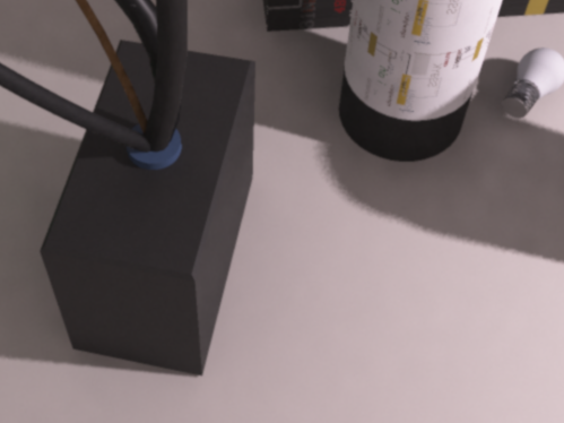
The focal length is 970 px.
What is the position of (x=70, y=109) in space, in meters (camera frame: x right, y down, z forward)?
(-0.085, -0.041, 0.384)

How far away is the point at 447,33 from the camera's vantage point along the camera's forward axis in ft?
1.605

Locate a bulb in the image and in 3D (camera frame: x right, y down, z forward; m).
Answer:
(535, 80), at (0.151, -0.078, 0.588)

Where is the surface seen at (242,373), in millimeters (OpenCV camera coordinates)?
(-21, 84, 504)

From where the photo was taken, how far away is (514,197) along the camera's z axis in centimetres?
57.0

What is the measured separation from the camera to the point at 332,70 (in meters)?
0.618

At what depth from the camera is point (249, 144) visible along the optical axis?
1.706ft

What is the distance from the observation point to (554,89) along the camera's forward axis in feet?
1.965

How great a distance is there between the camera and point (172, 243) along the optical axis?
16.59 inches

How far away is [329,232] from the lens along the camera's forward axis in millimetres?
552

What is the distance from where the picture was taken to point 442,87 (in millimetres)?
526
